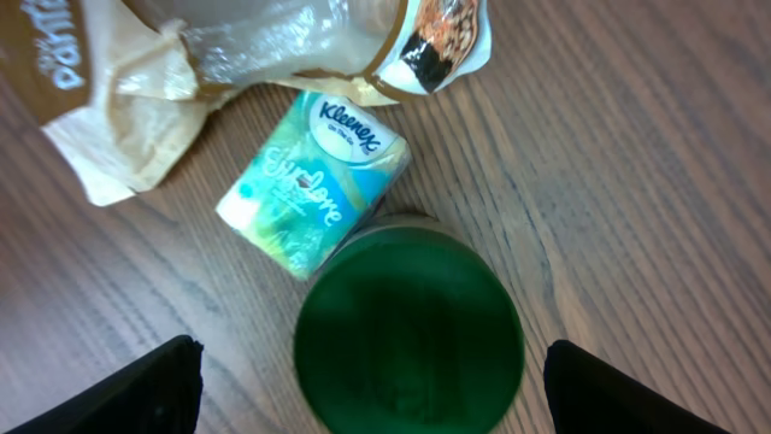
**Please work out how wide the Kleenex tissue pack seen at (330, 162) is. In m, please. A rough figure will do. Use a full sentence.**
A gripper closing on the Kleenex tissue pack seen at (330, 162) needs an opening of about 0.05 m.

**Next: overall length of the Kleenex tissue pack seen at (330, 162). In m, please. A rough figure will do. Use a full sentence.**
At full length, the Kleenex tissue pack seen at (330, 162) measures close to 0.07 m.

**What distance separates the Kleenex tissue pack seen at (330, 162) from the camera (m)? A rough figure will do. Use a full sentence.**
The Kleenex tissue pack seen at (330, 162) lies at roughly 0.16 m from the camera.

